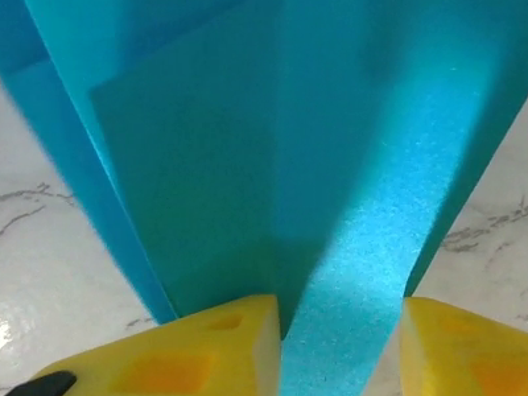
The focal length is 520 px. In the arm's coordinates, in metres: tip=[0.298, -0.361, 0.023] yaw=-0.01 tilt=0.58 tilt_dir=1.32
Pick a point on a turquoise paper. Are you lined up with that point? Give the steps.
Turquoise paper: at (300, 53)
Spot straight below the gripper: (336, 317)
Offset right in the image ≈ -0.007 m
Offset up in the image ≈ 0.050 m
Image right, in the arm's axes = (cos(yaw), sin(yaw)) = (cos(-0.01), sin(-0.01)) = (1.000, -0.010)
Image up, in the arm's axes = (-sin(yaw), cos(yaw)) = (0.010, 1.000)
Move = offset right × image right + offset up × image up = -0.007 × (1.000, -0.010) + 0.050 × (0.010, 1.000) = (-0.007, 0.050) m
Target = tip + move = (0.298, -0.361) + (-0.007, 0.050) = (0.291, -0.311) m
Distance to move = √((-0.007)² + 0.050²) = 0.050 m
Lined up (within 0.02 m)? 0.050 ≥ 0.02, so no
